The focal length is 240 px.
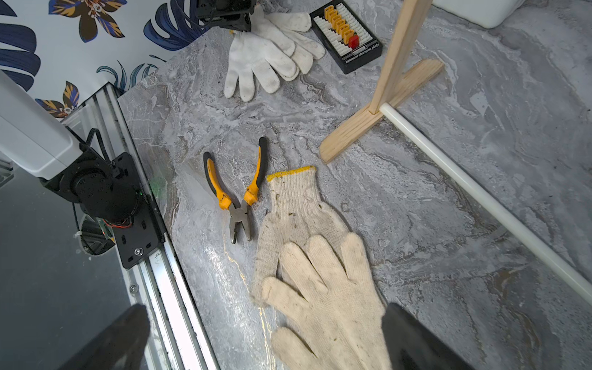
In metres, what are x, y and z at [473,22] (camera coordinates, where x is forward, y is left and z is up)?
(0.409, -0.273, 0.237)

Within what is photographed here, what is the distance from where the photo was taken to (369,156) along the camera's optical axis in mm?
371

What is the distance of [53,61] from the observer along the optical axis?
418mm

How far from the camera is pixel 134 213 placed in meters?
0.376

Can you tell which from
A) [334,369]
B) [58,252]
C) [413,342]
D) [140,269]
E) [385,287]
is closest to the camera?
[413,342]

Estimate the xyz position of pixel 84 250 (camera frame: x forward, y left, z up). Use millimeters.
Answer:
(378, 367, -106)

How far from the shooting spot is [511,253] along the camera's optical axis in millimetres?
310

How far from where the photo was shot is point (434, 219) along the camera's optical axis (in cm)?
33.2

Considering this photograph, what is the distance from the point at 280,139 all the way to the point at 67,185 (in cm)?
29.8

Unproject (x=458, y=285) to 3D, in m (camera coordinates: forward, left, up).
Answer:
(0.306, -0.184, -0.107)

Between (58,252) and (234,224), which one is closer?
(234,224)

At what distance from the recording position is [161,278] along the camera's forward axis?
0.351 metres

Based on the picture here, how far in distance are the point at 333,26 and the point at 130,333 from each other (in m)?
0.493

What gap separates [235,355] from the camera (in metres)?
0.308

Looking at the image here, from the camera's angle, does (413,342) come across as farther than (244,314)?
No

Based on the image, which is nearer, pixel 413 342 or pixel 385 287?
pixel 413 342

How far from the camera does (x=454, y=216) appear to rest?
33.0 cm

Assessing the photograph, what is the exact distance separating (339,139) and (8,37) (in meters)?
0.592

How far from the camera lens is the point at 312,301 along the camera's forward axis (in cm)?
30.6

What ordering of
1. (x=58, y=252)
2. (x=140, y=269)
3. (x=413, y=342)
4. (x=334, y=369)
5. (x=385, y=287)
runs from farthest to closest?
1. (x=58, y=252)
2. (x=140, y=269)
3. (x=385, y=287)
4. (x=334, y=369)
5. (x=413, y=342)

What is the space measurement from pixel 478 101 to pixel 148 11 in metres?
0.617

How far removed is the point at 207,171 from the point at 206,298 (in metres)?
0.179

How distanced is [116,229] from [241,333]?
0.259m
